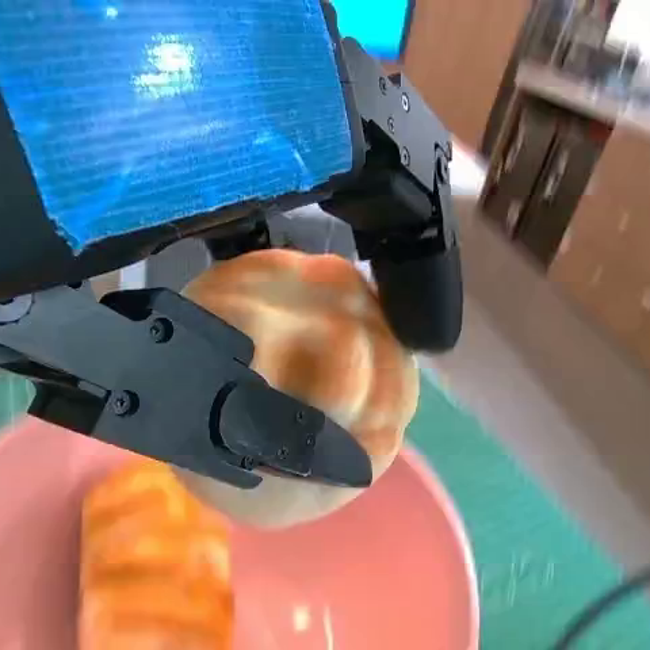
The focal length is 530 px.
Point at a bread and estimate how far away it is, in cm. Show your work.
Location: (155, 545)
Opposite edges: (81, 554), (228, 554)
Size in pixels = 228 - 81 = 147 px
True size ~ 5.6 cm
Depth = focal length * true size / size in pixels = 530 * 5.6 / 147 = 20.2 cm
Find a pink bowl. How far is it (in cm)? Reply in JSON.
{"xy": [374, 576], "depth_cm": 24.8}
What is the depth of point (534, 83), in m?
2.652
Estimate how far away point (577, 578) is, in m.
0.334
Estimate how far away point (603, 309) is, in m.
2.191
